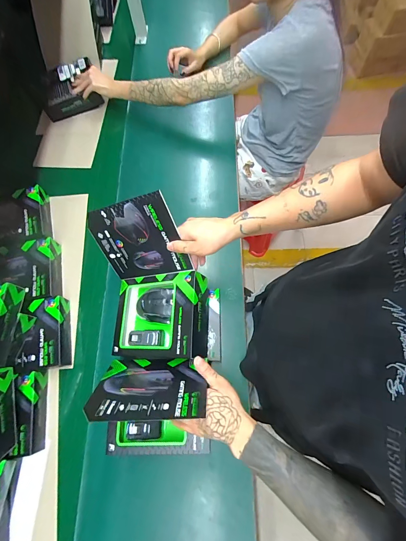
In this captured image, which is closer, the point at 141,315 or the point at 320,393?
the point at 320,393

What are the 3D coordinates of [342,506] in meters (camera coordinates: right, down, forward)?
(0.162, 0.275, 0.315)

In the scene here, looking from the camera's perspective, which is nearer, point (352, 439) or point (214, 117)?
point (352, 439)

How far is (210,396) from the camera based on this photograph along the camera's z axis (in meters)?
0.43

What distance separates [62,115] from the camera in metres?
0.84

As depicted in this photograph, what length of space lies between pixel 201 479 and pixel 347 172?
2.034 ft

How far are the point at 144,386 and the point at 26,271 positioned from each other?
1.427ft

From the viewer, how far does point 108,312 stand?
0.66 meters

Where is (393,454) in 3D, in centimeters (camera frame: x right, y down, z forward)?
(13.7, 13.2, 19.5)

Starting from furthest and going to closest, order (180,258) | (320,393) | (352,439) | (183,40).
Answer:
(183,40)
(180,258)
(320,393)
(352,439)

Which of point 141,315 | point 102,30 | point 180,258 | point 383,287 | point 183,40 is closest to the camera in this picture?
point 383,287

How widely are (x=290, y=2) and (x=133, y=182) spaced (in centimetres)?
60.0

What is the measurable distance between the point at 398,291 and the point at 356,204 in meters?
0.23

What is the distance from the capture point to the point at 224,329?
2.449 feet

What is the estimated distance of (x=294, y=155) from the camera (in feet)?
2.97

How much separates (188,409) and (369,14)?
8.017 feet

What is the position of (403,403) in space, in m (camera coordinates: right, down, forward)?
(0.146, 0.097, 0.197)

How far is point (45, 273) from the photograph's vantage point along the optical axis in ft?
2.13

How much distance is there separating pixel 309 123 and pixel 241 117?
0.37 metres

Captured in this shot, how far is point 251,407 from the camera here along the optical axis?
23.74 inches

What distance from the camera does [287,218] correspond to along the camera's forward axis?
1.411ft

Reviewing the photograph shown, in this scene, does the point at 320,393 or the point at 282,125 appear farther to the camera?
the point at 282,125

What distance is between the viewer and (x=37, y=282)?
640mm
